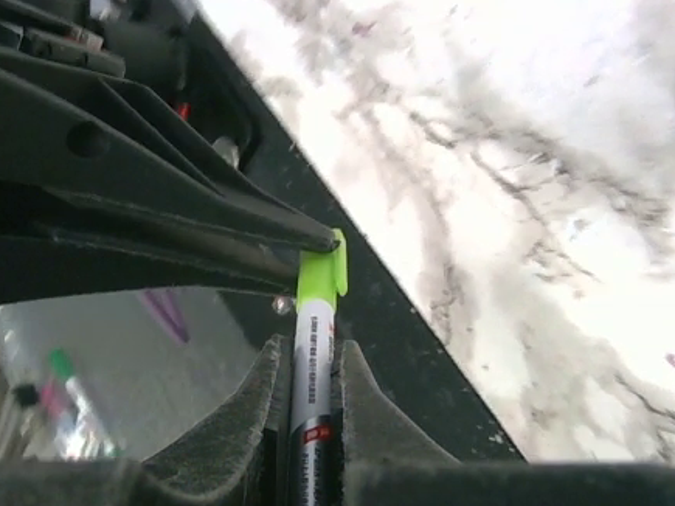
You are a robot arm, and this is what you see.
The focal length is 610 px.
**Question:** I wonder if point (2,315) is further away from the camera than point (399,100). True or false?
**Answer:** True

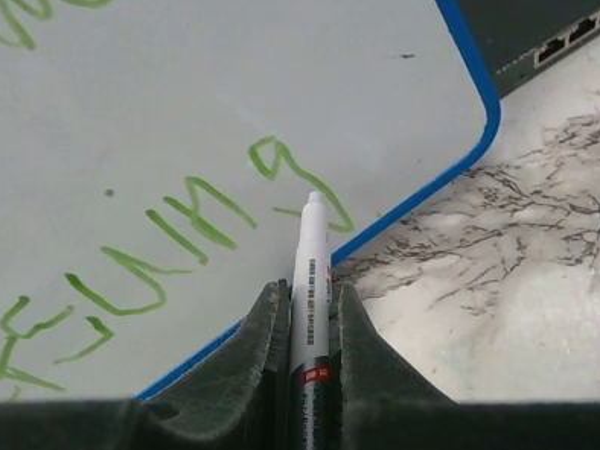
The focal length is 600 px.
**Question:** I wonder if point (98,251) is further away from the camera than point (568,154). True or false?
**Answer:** False

